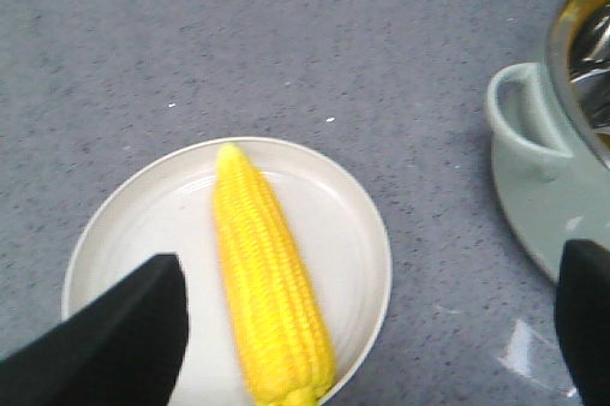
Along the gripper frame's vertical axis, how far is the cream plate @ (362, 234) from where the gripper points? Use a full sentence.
The gripper's vertical error to the cream plate @ (362, 234), expressed in its own frame, is 5.3in down.

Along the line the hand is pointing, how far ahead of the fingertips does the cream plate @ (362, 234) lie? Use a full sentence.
Projected onto the approach axis, the distance from the fingertips to the cream plate @ (362, 234) comes to 9.6in.

